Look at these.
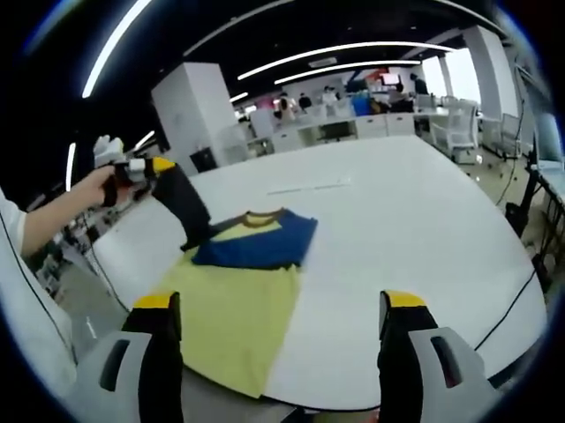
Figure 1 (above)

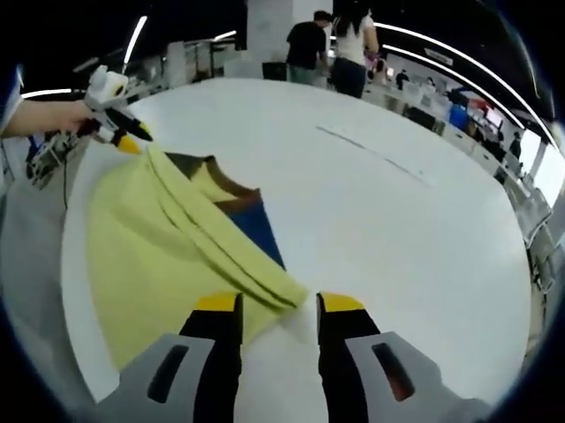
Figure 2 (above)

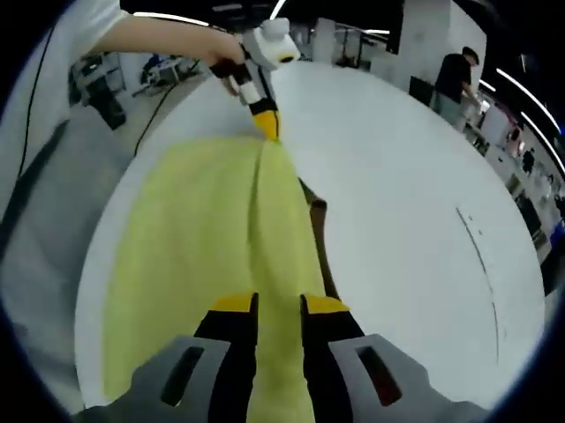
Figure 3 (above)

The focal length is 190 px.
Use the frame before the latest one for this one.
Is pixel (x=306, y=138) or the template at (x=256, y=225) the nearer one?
The closer one is the template at (x=256, y=225).
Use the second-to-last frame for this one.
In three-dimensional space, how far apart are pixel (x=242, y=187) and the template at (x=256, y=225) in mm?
I get 64 millimetres.
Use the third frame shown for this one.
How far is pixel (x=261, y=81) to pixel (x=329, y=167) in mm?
Close to 171 millimetres.
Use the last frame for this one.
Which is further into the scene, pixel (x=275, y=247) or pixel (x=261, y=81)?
Pixel (x=261, y=81), by depth.
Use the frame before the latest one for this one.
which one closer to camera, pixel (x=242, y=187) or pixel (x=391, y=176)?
Pixel (x=242, y=187).
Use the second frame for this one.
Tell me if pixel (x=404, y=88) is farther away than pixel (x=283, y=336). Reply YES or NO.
YES
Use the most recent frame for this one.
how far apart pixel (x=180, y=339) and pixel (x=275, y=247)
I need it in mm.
That's roughly 114 millimetres.
